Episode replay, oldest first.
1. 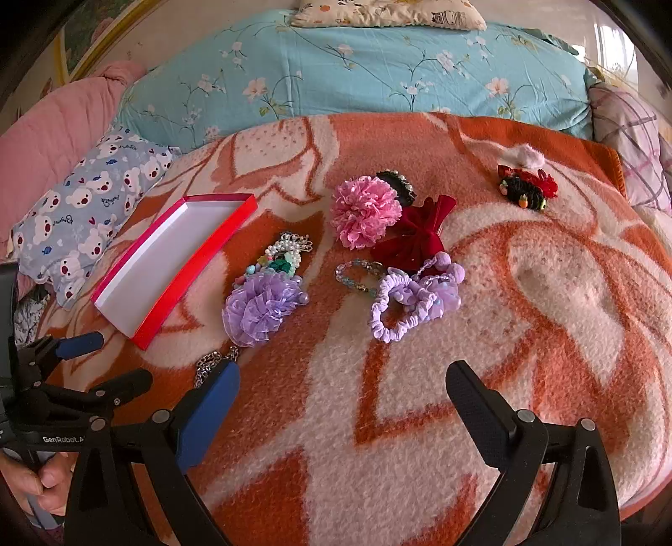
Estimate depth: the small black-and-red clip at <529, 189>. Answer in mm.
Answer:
~263mm
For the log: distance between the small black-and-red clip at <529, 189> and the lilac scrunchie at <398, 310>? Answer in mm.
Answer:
~262mm
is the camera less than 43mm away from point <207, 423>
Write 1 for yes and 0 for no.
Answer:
0
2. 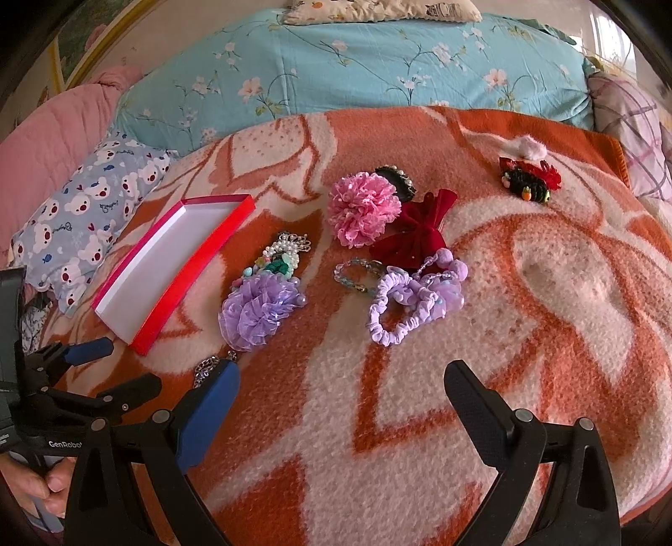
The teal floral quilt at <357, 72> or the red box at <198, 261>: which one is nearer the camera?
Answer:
the red box
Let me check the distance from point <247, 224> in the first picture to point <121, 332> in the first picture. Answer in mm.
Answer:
~245mm
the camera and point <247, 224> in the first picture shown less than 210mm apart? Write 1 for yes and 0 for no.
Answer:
0
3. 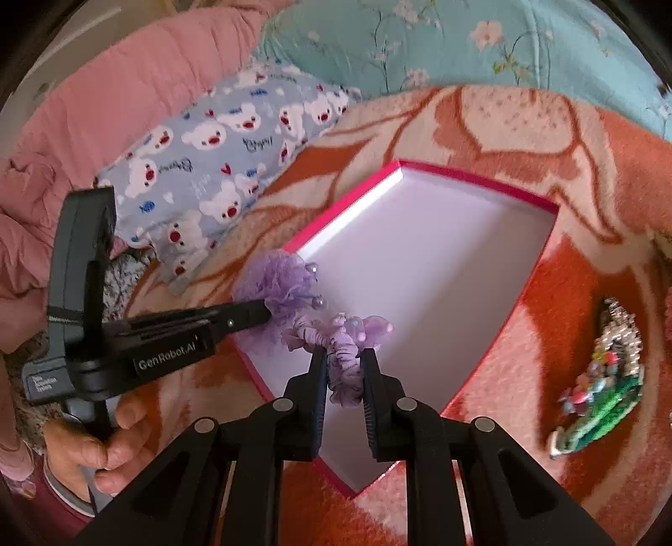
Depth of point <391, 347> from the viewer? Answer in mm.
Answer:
~185mm
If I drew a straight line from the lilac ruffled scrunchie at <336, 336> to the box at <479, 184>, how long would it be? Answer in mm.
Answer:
~229mm
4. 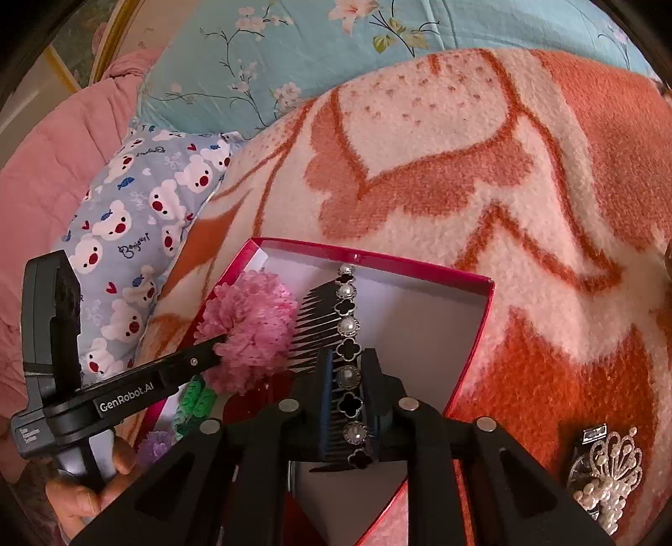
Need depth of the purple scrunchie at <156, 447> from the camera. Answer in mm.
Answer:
~145mm
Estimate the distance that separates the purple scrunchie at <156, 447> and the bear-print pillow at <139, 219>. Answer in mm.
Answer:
~330mm
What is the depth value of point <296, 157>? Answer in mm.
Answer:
~291mm
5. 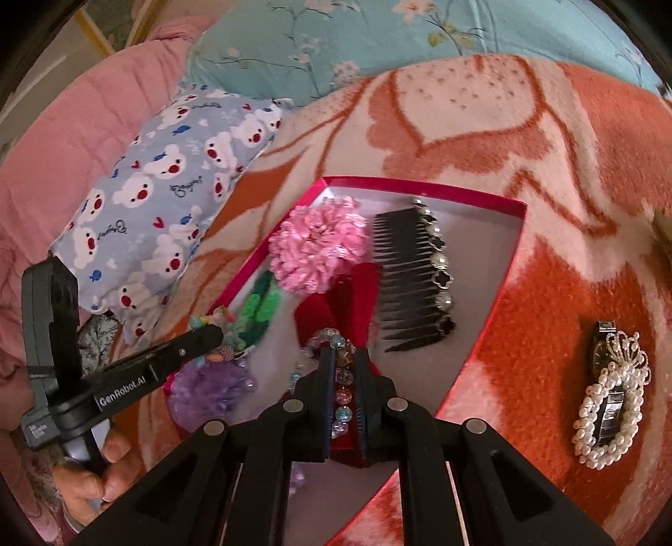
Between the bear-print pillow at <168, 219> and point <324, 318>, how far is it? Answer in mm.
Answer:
~320mm
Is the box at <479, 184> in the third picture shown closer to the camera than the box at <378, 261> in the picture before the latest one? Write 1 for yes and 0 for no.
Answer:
0
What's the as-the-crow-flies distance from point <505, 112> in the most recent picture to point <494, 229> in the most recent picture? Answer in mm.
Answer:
~181mm
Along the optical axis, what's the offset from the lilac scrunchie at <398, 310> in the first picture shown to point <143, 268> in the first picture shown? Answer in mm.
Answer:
~142mm
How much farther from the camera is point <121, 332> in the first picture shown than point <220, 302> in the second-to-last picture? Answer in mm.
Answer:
60mm
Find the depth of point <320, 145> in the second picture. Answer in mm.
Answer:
~468mm
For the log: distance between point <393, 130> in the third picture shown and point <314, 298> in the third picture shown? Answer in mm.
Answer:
~340mm
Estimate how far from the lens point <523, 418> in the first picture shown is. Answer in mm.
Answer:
~60mm
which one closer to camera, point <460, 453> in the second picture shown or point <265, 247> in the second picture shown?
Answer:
point <460, 453> in the second picture shown
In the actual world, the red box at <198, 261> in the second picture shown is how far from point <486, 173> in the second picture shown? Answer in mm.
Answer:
~415mm
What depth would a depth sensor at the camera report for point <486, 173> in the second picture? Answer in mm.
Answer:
~301mm
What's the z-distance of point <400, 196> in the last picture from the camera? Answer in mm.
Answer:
~215mm
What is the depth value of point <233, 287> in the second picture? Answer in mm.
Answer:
~281mm
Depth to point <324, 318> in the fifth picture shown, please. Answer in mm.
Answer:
~176mm
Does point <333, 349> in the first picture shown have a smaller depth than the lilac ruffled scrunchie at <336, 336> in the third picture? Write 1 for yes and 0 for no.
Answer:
0
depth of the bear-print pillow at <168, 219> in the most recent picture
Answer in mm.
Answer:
~324mm
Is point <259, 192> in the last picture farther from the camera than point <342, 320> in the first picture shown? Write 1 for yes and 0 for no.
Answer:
1
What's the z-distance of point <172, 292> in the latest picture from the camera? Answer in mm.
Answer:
~362mm
